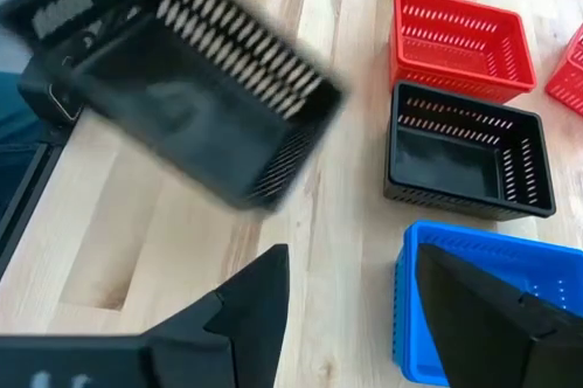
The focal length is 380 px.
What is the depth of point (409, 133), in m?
0.407
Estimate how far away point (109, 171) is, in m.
0.333
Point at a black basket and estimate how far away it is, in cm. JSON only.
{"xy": [466, 166], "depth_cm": 40.6}
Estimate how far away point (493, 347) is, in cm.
6.9
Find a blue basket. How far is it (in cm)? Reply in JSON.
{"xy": [543, 268], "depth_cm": 33.1}
